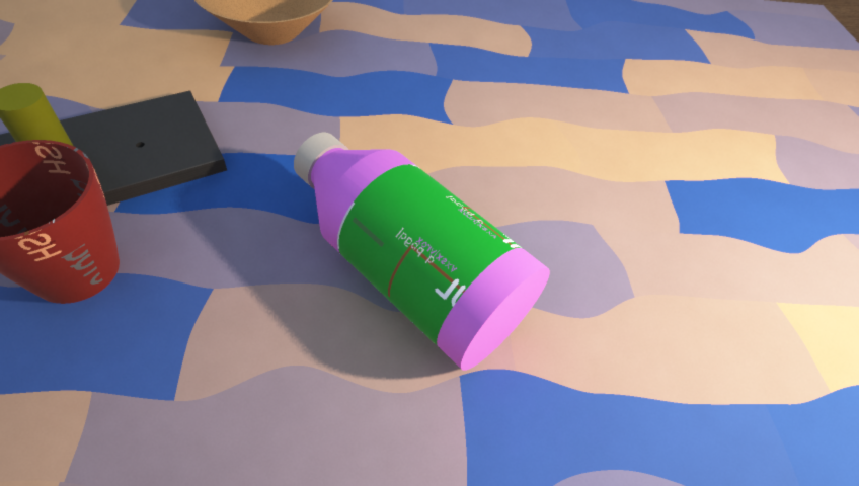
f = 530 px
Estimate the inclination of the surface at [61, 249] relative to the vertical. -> ~7 degrees
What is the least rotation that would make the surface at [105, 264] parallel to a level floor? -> ~78 degrees
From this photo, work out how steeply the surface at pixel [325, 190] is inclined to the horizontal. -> ~60 degrees
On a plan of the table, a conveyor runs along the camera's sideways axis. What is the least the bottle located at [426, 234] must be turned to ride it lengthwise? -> ~45 degrees
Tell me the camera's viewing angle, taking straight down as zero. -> ~39 degrees
